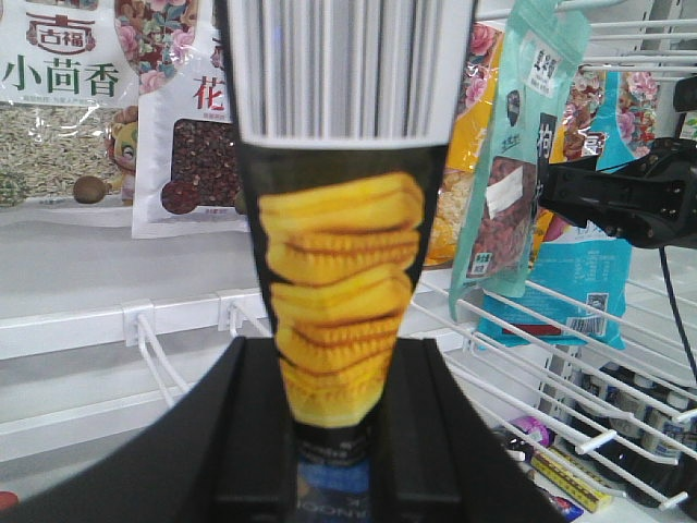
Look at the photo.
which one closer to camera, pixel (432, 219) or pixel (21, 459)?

Pixel (432, 219) is closest.

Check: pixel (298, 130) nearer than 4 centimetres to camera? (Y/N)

N

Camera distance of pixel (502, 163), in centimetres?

Around 31.2 centimetres.

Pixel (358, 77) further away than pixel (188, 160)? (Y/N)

N

